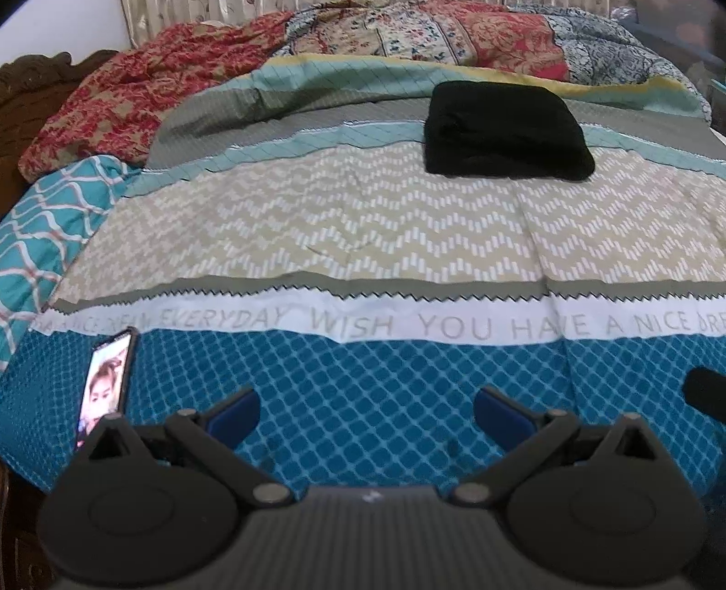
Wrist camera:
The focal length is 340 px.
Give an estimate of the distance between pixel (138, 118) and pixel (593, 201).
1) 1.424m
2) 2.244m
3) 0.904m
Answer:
3) 0.904m
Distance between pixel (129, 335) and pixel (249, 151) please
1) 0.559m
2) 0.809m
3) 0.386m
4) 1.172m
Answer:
3) 0.386m
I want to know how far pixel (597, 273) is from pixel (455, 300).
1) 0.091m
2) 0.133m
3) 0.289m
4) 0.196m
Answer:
2) 0.133m
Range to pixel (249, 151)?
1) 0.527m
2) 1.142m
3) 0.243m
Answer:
1) 0.527m
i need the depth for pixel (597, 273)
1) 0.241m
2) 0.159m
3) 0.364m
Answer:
1) 0.241m
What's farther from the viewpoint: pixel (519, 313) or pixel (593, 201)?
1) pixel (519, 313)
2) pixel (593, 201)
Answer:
2) pixel (593, 201)
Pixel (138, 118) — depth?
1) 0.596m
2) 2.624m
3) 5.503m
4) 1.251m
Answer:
1) 0.596m
